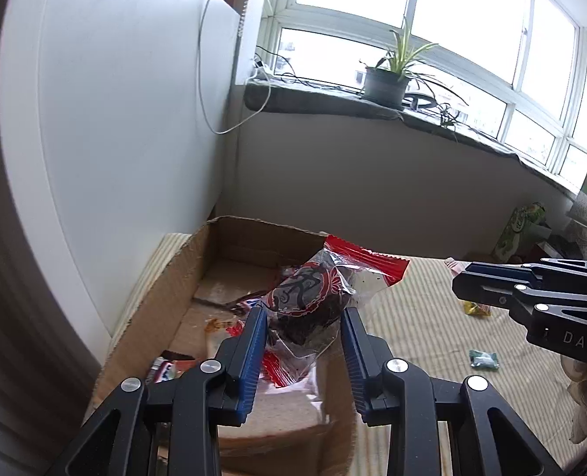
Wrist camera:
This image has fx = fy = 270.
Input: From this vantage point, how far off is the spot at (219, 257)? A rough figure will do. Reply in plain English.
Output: The spot at (219, 257) lies at roughly 34 centimeters from the camera.
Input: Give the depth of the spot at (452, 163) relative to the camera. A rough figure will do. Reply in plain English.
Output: The range from the camera to the spot at (452, 163) is 74 centimeters.
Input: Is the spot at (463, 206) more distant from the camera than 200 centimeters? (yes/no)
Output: no
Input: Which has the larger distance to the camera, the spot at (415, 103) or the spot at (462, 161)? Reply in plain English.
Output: Of the spot at (415, 103) and the spot at (462, 161), the camera is farther from the spot at (415, 103).
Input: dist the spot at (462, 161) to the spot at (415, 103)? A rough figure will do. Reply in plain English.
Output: Straight-line distance, the spot at (462, 161) to the spot at (415, 103): 52 centimeters.
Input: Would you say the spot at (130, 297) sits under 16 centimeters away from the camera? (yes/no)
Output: no
